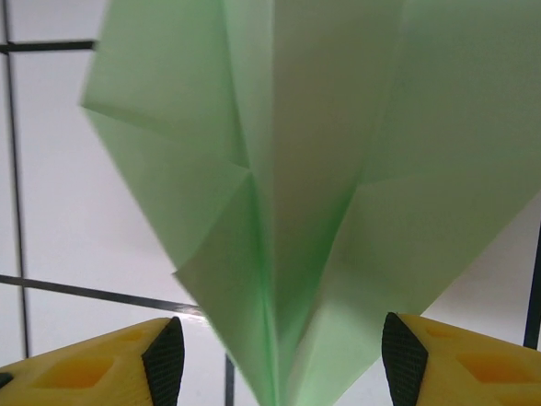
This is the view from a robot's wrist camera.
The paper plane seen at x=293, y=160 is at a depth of 11.7 centimetres.
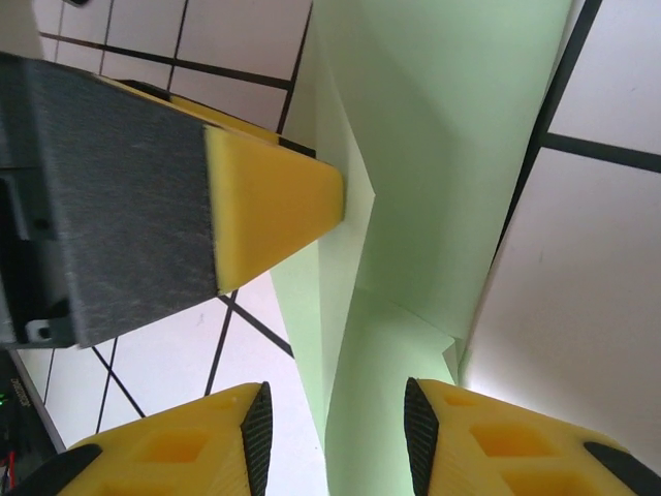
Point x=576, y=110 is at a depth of 10.3 centimetres.
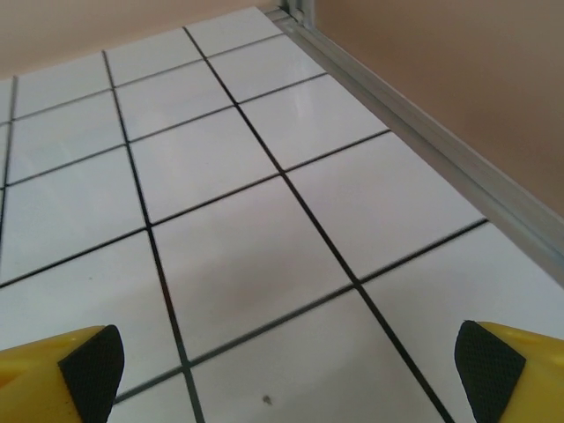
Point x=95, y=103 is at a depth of 33.9 centimetres.
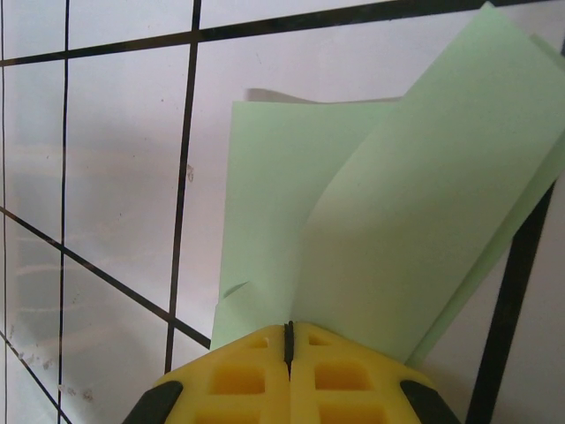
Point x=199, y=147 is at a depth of 11.4 centimetres.
